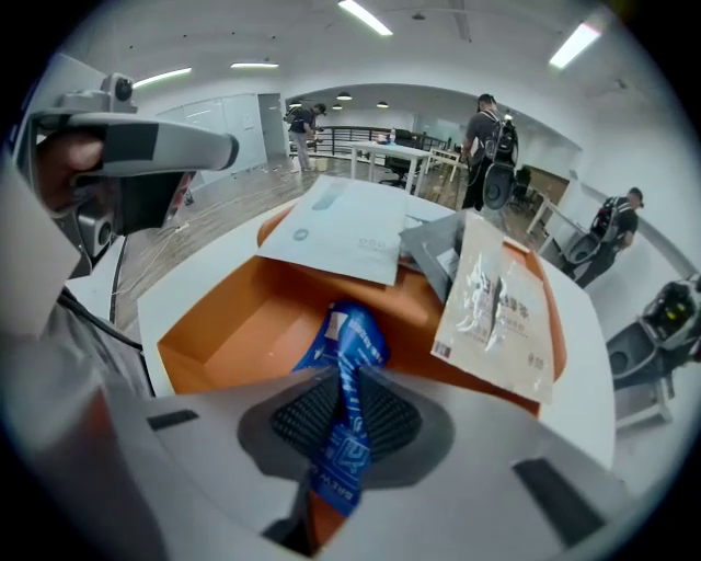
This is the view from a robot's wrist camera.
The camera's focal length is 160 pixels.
Euclidean the orange tray @ <220, 329>–the surface at <355, 286> ... 0.126 m
